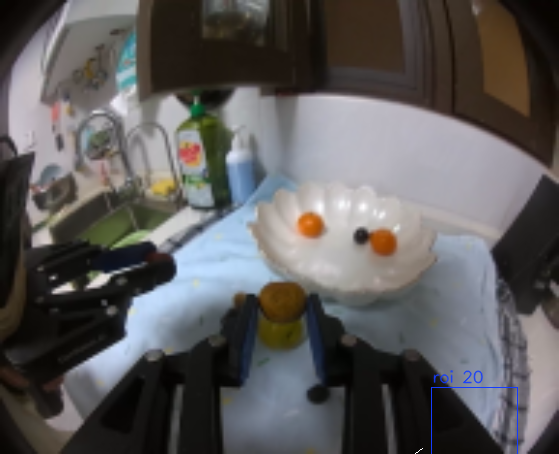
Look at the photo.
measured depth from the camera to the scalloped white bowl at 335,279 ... 11 in.
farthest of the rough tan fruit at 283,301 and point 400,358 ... The rough tan fruit at 283,301.
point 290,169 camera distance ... 18 in.
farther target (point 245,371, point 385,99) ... Point 385,99.
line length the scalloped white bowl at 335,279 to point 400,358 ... 9 in.
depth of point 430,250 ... 10 in.
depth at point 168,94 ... 8 in.
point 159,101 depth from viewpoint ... 19 in.
